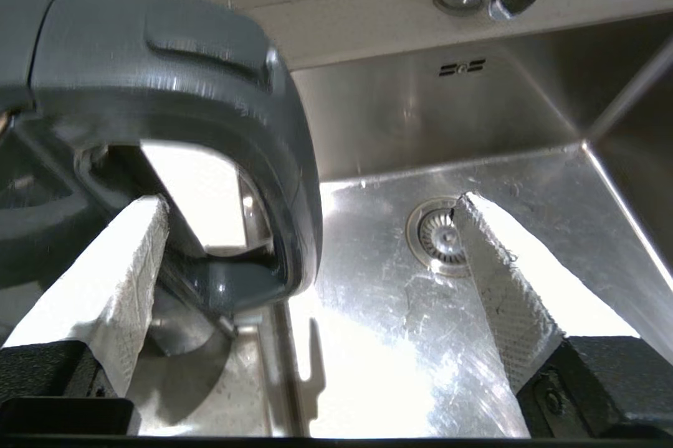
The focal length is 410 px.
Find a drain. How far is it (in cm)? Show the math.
Location: (433, 237)
Edge pixels: (427, 201), (441, 274)
Span in pixels = √((441 − 427)² + (274 − 201)²) = 74 px
Actual span ≈ 10.3 cm
Distance from the camera = focal length × actual span ÷ span in pixels = 410 × 10.3 ÷ 74 = 57.1 cm
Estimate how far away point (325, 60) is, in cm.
39.3
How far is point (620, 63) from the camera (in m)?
0.45
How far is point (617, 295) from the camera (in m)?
0.48
